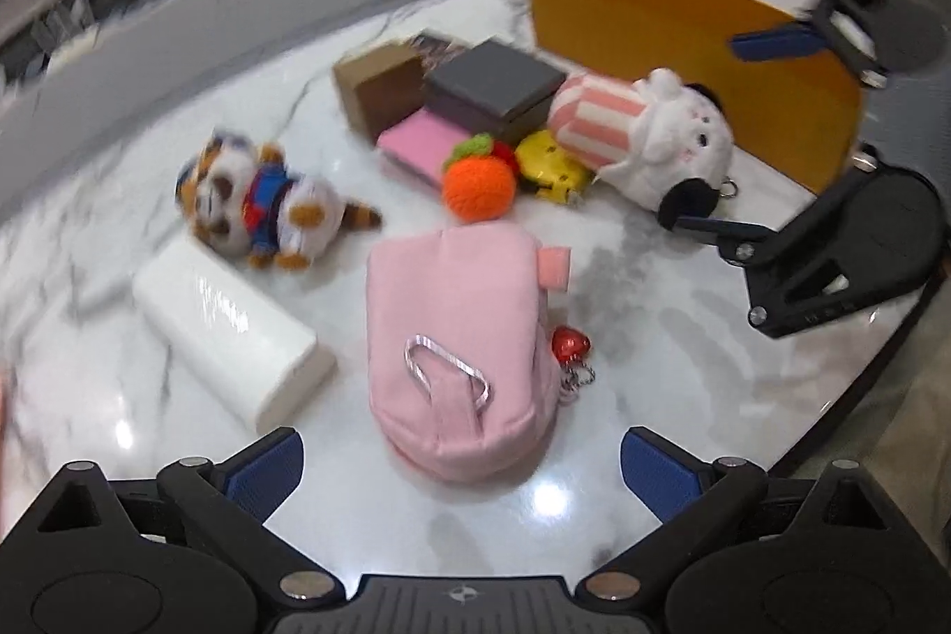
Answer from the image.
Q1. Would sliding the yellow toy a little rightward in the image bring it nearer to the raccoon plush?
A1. no

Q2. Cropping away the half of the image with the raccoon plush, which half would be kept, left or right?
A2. right

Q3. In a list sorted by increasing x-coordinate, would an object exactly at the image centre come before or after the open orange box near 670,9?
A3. before

